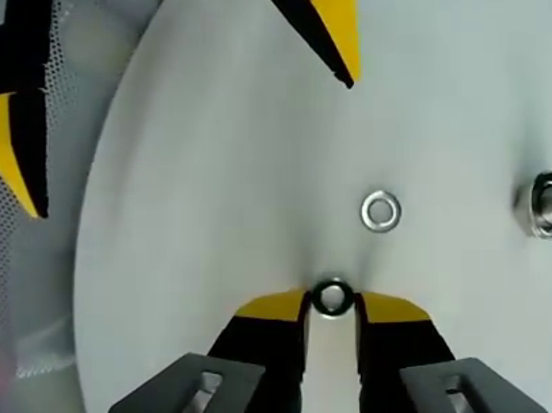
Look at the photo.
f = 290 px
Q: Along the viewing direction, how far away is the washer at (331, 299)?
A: ~12.5 centimeters
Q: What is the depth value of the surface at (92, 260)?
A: ~14.8 centimeters
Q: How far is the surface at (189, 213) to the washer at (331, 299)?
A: ~8.0 centimeters
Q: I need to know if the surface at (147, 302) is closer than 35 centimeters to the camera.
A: yes
